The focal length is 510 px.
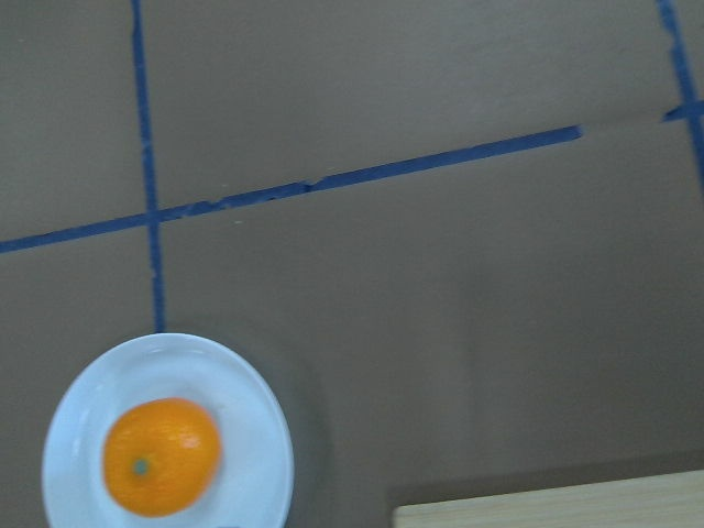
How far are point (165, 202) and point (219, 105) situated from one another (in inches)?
3.53

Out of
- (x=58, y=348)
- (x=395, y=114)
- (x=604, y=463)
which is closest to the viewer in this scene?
(x=604, y=463)

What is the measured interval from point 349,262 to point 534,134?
0.160 meters

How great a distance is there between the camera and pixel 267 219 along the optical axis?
389 millimetres

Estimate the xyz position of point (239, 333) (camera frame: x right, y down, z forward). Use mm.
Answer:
(-86, 54, 382)

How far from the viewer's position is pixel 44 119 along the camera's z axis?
43.6 cm

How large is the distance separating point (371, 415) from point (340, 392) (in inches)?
1.06

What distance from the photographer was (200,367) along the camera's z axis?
0.377 metres

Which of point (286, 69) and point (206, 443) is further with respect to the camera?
point (286, 69)

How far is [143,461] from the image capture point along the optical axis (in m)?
0.341

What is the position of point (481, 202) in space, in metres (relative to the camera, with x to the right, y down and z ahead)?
(0.091, -0.042, 0.362)

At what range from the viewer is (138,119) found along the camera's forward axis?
0.420 meters

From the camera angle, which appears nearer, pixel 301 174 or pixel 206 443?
pixel 206 443

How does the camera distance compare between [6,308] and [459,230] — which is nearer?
[459,230]

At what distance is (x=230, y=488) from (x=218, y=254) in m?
0.171

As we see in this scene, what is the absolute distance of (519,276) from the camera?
0.352m

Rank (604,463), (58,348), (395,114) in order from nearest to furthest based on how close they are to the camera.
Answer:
(604,463) → (395,114) → (58,348)

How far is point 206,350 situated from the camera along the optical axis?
1.214ft

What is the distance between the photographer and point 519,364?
0.345m

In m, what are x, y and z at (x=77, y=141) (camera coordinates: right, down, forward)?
(-0.232, -0.102, 0.427)

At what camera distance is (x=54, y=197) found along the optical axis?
1.392 feet

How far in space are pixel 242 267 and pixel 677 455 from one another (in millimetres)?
320

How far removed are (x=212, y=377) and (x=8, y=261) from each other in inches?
8.28
